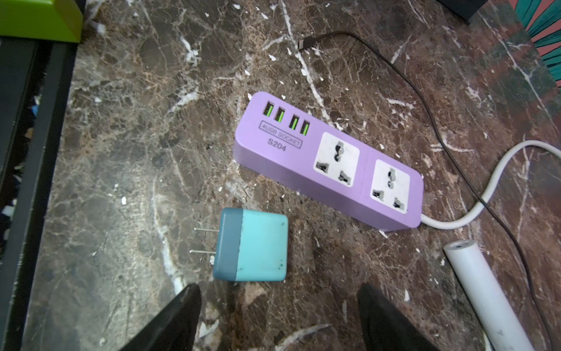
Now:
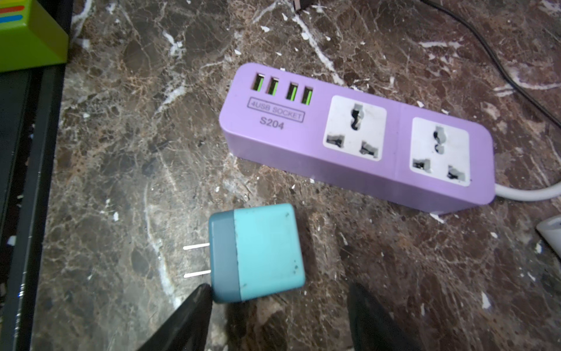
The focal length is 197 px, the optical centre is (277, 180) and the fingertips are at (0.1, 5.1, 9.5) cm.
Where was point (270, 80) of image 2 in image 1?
[278, 109]
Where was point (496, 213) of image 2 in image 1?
[421, 235]
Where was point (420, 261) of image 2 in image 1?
[368, 264]
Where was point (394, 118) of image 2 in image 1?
[363, 157]
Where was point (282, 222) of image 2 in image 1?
[278, 228]
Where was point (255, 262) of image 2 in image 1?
[252, 253]
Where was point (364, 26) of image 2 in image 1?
[349, 75]
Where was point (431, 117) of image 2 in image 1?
[388, 161]
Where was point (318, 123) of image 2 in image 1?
[311, 151]
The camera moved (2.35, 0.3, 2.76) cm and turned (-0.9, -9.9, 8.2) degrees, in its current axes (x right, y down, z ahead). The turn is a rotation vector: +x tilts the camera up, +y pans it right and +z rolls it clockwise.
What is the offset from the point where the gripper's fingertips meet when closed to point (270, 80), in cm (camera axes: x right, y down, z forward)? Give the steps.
Match in image 1: (278, 109)
Lens distortion: small
Corrected for the turn = (278, 109) rotated by (0.9, 9.9, -8.2) degrees = (302, 103)
Disparity in x = 302 - 270 = 32 px
Pixels from centre = 302 - 277 = 25 px
Depth = (focal length · move right - pixels from centre · move ahead) / disparity = (197 · 2.35 - 25 · 2.76) / 32 = (462.95 - 69) / 32 = 393.95 / 32 = 12.3 cm
Right of the camera ≈ -0.5 cm
Down from the camera ≈ -5.8 cm
Offset = (right, down, depth) - fingertips = (-0.5, -5.8, 12.3) - (0.1, 5.1, 9.5) = (-0.6, -10.9, 2.8) cm
Between the fingers? no
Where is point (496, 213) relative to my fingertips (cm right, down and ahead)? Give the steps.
Match in image 1: (421, 235)
Lens distortion: small
Corrected for the turn = (421, 235) rotated by (0.9, 9.9, -8.2) degrees = (488, 213)
Disparity in x = 488 - 496 = -8 px, too small to triangulate
Depth by eye ≈ 13.3 cm
Right of the camera = (x - centre x) · depth / focal length = (496 - 277) · 13.3 / 197 = 14.8 cm
Down from the camera = (y - centre y) · depth / focal length = (213 - 180) · 13.3 / 197 = 2.2 cm
Offset = (right, down, depth) - fingertips = (14.8, 2.2, 13.3) - (0.1, 5.1, 9.5) = (14.7, -2.9, 3.8) cm
Between the fingers? no
